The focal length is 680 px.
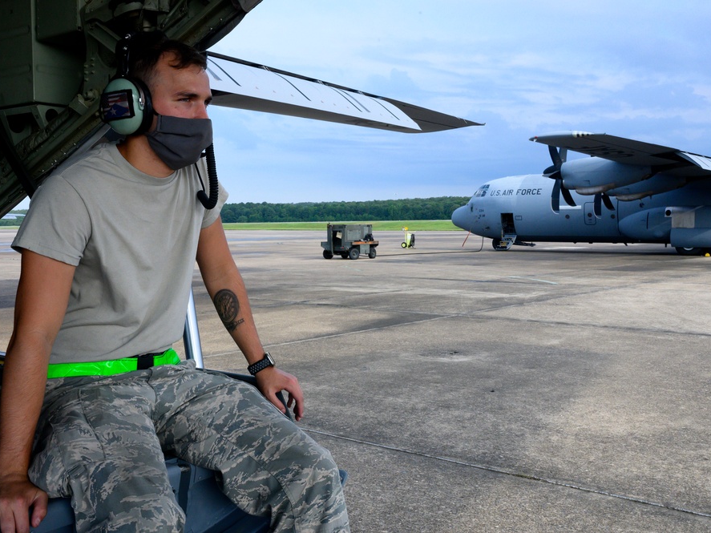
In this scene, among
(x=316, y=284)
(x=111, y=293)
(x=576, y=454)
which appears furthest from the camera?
(x=316, y=284)

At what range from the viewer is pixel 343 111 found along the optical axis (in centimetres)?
612

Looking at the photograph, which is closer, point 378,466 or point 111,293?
point 111,293

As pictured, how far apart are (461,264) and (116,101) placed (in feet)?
57.4

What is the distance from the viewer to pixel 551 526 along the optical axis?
9.61 ft

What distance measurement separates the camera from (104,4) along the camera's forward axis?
3051 mm

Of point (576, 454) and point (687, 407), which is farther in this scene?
point (687, 407)

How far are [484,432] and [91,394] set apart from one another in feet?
9.12

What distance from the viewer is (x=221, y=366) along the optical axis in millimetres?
6021

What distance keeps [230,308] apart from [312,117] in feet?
14.0

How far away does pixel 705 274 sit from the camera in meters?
15.2

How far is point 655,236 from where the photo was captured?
22.0 metres

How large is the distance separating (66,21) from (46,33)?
160mm

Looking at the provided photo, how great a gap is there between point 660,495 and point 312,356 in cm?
374

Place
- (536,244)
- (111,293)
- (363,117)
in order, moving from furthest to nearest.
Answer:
(536,244), (363,117), (111,293)

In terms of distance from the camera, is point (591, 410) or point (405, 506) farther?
point (591, 410)

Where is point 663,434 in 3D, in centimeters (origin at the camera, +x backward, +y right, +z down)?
(-422, 189, 103)

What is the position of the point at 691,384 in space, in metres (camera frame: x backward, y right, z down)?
(-5.43, 2.65, 0.93)

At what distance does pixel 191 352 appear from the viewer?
3.21m

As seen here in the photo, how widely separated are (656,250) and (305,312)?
783 inches

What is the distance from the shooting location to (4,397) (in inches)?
70.2

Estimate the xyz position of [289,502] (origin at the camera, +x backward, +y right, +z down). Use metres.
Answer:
(-1.93, -0.19, 0.67)

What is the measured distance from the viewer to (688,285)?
12803 mm
